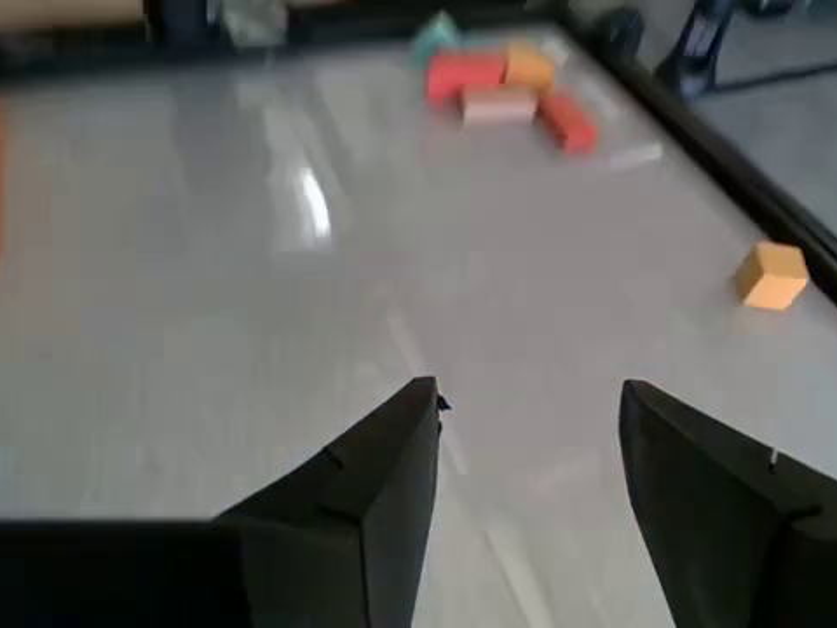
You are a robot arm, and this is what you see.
In the tool frame, the up-or-down offset from the tool line to the red block seen at x=464, y=70 is 81 mm up.
The axial distance from the jaws to the orange block seen at x=771, y=278 is 253 mm.
The side offset from the fingertips to the red block seen at x=464, y=70 works out to 15 mm left.
With the gripper as reference, the orange block seen at x=771, y=278 sits to the right.
In the pointing direction, the distance still to close between the jaws and the red block seen at x=464, y=70 is 439 mm.
